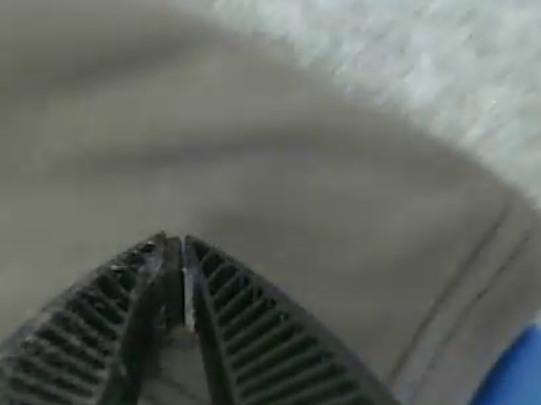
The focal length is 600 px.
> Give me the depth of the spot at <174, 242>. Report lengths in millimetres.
130 millimetres
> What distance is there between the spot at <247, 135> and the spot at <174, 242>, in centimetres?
2.9 centimetres
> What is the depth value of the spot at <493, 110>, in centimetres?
15.6 centimetres
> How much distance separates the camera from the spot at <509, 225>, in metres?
0.153 metres
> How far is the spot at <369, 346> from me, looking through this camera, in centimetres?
15.0 centimetres
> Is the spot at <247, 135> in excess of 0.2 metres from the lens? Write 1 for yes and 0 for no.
0
